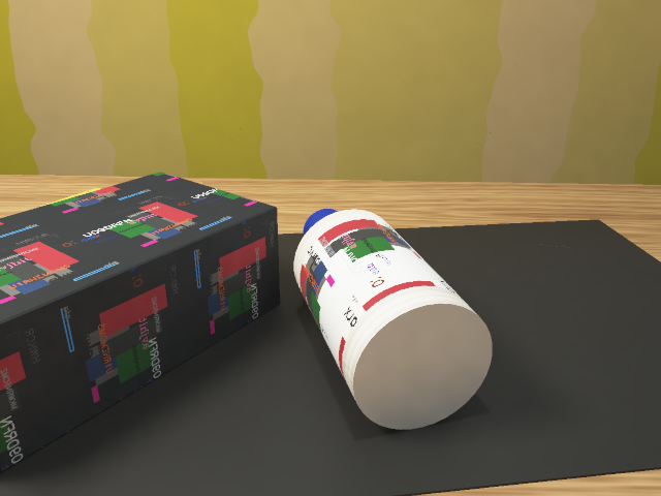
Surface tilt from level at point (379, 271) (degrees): 16
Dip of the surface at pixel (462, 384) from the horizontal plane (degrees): 90
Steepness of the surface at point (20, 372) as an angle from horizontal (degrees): 90
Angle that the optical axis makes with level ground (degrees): 25
